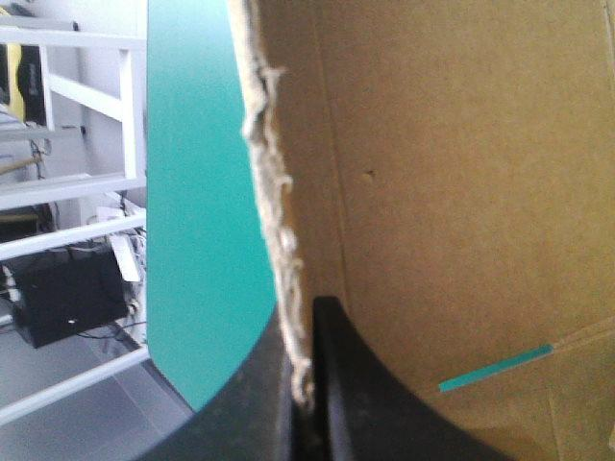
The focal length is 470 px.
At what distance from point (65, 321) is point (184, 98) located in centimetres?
250.6

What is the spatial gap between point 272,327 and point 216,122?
396 mm

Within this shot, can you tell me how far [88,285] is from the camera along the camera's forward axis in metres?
2.637

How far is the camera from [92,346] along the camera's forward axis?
9.342 feet

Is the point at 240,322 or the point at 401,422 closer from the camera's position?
the point at 401,422

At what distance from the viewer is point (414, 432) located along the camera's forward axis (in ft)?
0.208

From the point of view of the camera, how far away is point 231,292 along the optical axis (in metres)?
0.516

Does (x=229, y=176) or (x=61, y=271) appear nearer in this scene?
(x=229, y=176)

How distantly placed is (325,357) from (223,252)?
17.07 inches

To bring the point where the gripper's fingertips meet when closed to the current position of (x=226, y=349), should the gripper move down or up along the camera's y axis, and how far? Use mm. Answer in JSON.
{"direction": "down", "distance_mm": 132}

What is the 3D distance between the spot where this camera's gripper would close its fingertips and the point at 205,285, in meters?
0.453

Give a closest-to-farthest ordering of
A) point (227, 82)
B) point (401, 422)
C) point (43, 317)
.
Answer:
point (401, 422)
point (227, 82)
point (43, 317)

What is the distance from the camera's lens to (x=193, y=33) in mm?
471

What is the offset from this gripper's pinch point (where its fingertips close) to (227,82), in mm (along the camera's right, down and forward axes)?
(-73, -148, 324)

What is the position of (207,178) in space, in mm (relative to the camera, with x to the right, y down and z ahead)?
(-102, -31, 503)

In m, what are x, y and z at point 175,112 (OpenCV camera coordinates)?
(-0.141, -0.104, 0.525)

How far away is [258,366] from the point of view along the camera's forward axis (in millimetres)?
85

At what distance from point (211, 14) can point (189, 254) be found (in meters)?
0.271

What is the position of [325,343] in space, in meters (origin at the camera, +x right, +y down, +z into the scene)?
(0.004, 0.026, 0.092)

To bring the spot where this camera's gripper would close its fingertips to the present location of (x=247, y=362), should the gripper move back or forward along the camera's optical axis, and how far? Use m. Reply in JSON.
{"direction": "back", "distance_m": 0.033}

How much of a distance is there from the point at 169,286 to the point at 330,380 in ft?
1.881

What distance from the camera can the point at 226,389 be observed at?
7.8 centimetres

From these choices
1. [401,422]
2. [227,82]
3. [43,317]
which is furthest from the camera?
[43,317]

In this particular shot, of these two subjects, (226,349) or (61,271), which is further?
(61,271)

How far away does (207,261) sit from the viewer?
0.540 metres

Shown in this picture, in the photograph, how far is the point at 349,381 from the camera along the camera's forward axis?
79 mm

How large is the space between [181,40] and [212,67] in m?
0.062
